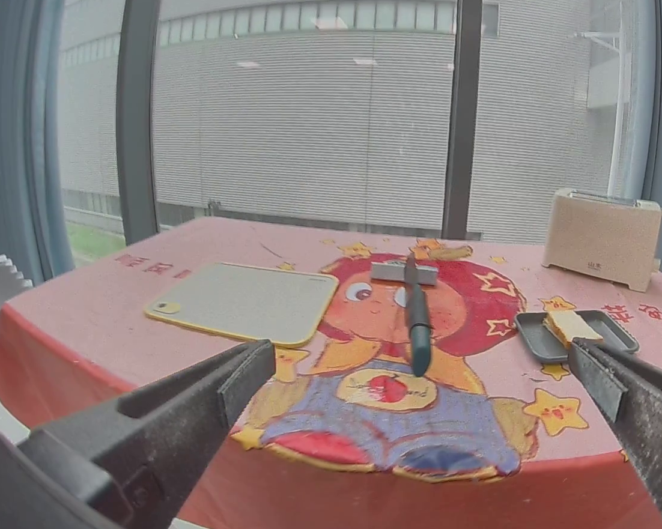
Looking through the camera, point 449,46 is about 851 mm away.
Between point 592,63 and point 260,306, the one lying at greater depth is point 592,63.
The 3D distance between point 260,306 and point 476,454 comes to 348 mm.
Measured in 3D, the distance from point 592,63 to point 282,258 is 1167 mm.
The depth at point 282,258 is 662 mm.
Looking at point 661,212 and point 369,44, the camera sits closer to point 661,212.
Point 476,454 sits 243 mm from the camera.
